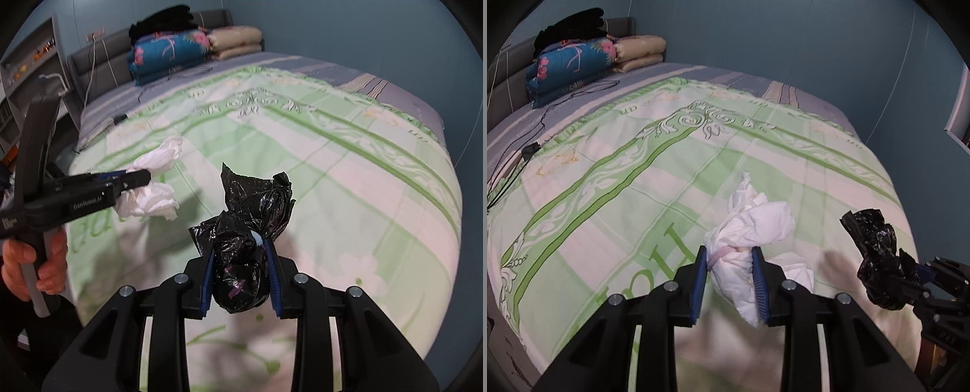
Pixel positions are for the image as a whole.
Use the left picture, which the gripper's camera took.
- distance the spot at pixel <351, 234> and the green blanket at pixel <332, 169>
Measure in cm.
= 11.9
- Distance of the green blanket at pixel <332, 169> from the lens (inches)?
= 10.7
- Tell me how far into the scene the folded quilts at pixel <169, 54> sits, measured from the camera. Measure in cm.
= 95.0
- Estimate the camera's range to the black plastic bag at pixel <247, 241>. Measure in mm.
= 113
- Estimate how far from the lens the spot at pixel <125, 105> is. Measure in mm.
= 813
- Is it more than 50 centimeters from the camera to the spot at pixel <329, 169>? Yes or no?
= No.
